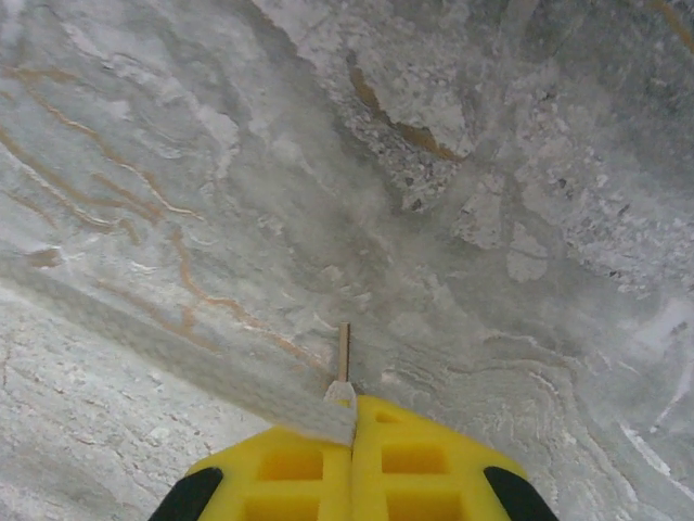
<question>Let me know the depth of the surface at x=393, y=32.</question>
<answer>10.5 cm</answer>
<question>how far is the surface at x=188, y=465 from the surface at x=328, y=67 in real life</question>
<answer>13.6 cm</answer>
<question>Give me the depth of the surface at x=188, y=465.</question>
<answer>14.6 cm</answer>
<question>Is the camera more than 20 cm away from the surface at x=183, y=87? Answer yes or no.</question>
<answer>no</answer>
